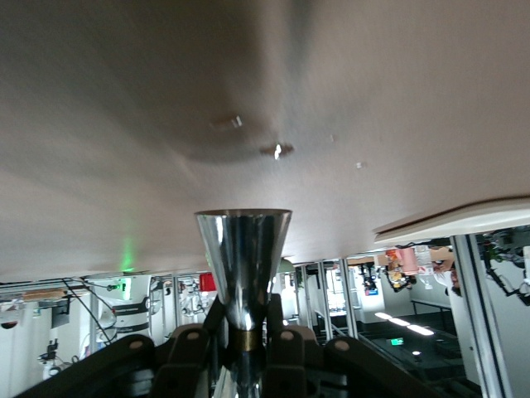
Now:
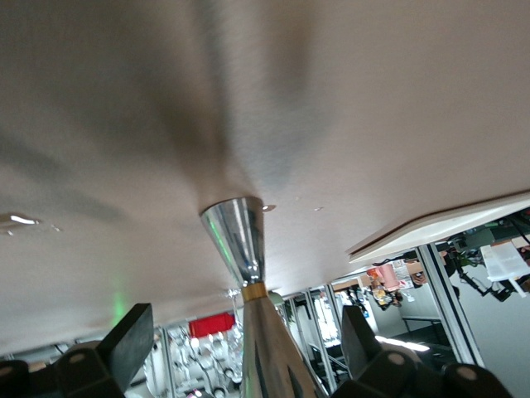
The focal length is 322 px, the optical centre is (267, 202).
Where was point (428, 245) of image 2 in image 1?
[467, 236]
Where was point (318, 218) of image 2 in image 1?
[354, 183]
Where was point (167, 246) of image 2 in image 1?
[133, 193]
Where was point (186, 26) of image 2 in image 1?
out of view
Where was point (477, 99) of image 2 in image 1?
out of view
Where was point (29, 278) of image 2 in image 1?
out of view
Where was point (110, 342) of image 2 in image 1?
on the gripper
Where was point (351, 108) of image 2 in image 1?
out of view
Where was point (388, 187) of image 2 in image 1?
[475, 149]
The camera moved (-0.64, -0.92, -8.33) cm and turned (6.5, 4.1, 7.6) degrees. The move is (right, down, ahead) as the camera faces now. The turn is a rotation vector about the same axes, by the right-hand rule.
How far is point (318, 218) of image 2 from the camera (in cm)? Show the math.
Same point in image 1: (354, 183)
Lens distortion: small
With the camera's turn undone = (354, 183) rotated by (-6.5, -4.1, -7.6) degrees = (329, 210)
Disparity in x = 329 − 318 = 11 px
Pixels from centre = 329 − 267 = 62 px
Depth = (focal length × move right − pixels from centre × move ahead) / disparity = (322 × (-0.64) − 62 × (-8.33)) / 11 = (-206.08 − (-516.46)) / 11 = 310.38 / 11 = 28.2 cm
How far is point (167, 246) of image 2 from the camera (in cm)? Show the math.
Same point in image 1: (133, 193)
Lens distortion: small
With the camera's turn undone = (133, 193) rotated by (-6.5, -4.1, -7.6) degrees = (107, 250)
Disparity in x = 107 − 167 = -60 px
Pixels from centre = 107 − 267 = -160 px
Depth = (focal length × move right − pixels from centre × move ahead) / disparity = (322 × (-0.64) − (-160) × (-8.33)) / (-60) = (-206.08 − 1332.8) / (-60) = -1538.88 / (-60) = 25.6 cm
